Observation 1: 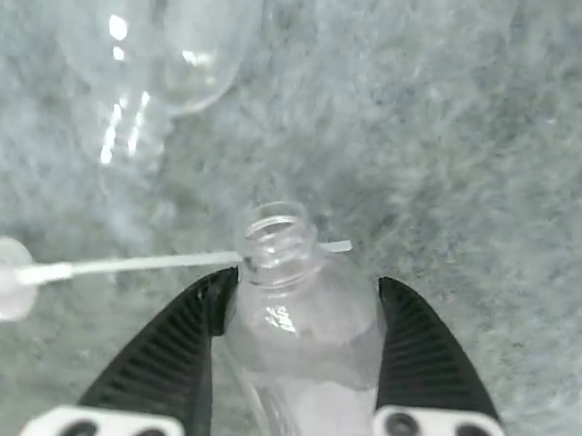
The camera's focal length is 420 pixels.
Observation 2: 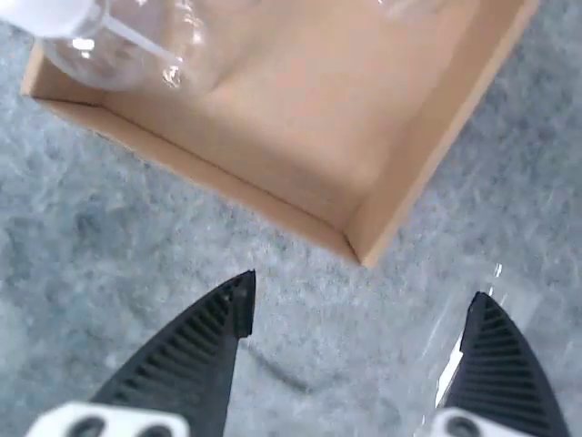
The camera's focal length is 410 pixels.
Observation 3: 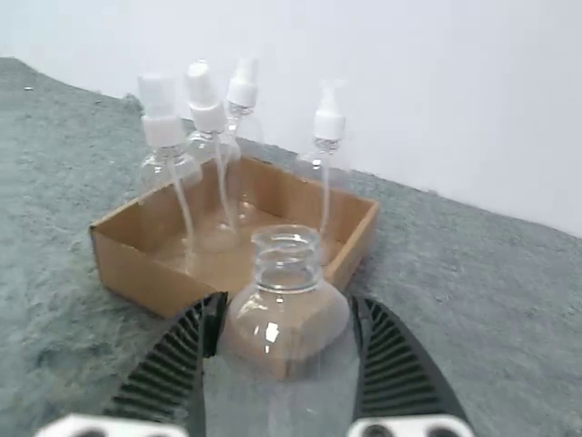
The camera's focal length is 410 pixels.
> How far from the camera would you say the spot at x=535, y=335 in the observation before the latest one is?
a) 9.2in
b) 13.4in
a) 9.2in
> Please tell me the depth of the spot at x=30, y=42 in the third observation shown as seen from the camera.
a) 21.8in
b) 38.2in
a) 21.8in
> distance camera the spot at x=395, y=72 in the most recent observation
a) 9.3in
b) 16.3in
b) 16.3in
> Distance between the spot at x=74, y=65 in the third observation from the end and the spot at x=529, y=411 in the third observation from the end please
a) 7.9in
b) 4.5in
a) 7.9in
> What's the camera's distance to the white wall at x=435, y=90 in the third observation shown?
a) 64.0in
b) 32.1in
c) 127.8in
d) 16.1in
d) 16.1in
